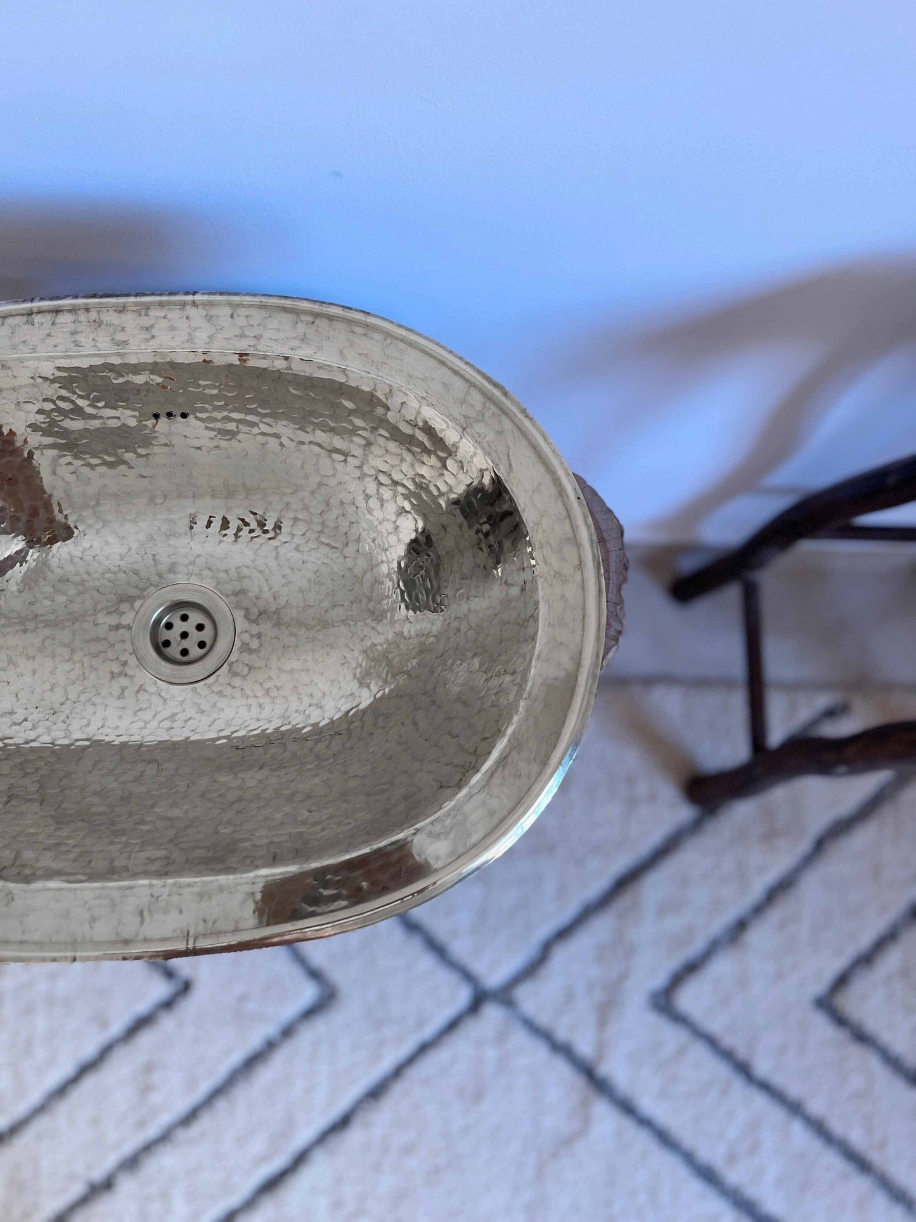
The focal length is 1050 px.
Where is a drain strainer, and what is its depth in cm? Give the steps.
Position in the image: (182, 633)
Endpoints: (134, 652), (231, 615)
Size in pixels = sqrt((231 - 134)**2 + (652 - 615)**2) = 104 px
Real size ~ 6.3 cm
Distance = focal length * real size / size in pixels = 1050 * 6.3 / 104 = 63.6 cm
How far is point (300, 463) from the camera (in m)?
0.628
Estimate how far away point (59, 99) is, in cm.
51.6
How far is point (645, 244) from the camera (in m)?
0.612
